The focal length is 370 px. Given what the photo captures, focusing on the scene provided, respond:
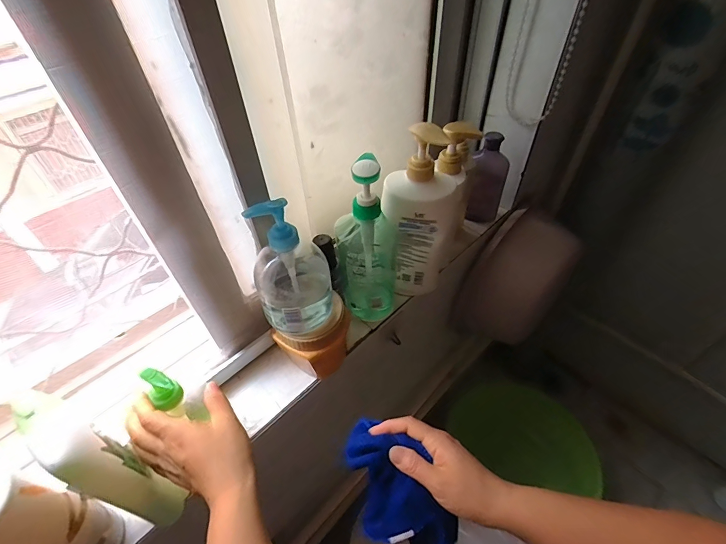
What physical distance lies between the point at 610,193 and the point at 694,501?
106.5 centimetres

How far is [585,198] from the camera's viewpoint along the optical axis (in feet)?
3.130

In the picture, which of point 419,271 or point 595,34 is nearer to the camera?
point 419,271

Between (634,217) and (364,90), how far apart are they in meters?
0.856

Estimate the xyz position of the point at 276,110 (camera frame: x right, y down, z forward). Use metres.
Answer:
(-0.092, -0.173, 0.387)

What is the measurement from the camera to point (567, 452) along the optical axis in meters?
1.042

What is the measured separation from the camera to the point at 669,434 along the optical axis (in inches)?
51.74

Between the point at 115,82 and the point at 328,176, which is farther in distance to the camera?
the point at 328,176

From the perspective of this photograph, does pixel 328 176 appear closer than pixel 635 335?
Yes

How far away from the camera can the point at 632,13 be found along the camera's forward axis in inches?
22.86

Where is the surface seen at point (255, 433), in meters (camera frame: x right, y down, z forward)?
(-0.135, 0.202, 0.467)

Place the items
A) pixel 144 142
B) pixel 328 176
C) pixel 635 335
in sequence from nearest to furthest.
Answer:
1. pixel 144 142
2. pixel 328 176
3. pixel 635 335

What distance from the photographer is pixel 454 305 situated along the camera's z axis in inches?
33.27

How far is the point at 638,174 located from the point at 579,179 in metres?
0.130

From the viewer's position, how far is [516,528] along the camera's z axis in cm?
33.5

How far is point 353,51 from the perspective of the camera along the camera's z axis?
0.416 m

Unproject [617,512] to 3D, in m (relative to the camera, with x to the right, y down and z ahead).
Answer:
(0.219, 0.207, 0.321)

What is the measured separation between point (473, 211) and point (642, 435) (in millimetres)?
1295

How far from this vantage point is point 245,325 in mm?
492

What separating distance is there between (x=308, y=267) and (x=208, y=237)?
12.4 cm

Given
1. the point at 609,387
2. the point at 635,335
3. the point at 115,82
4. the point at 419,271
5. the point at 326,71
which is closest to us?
the point at 115,82

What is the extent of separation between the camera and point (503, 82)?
2.003 feet

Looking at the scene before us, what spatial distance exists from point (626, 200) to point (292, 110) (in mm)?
888
